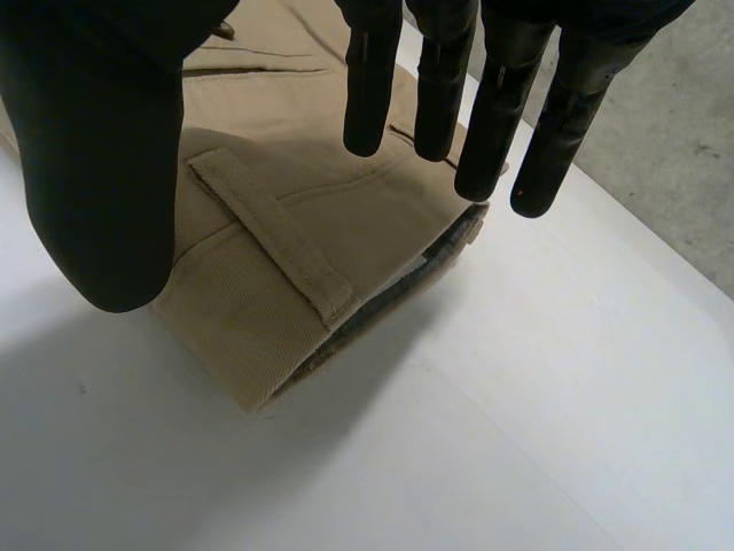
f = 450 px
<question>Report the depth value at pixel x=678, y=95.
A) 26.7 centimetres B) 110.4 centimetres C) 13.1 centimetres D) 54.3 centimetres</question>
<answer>D)</answer>
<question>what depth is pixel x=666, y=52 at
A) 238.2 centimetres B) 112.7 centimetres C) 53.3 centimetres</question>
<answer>C)</answer>
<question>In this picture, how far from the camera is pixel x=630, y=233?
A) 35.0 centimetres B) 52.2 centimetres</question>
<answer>B)</answer>
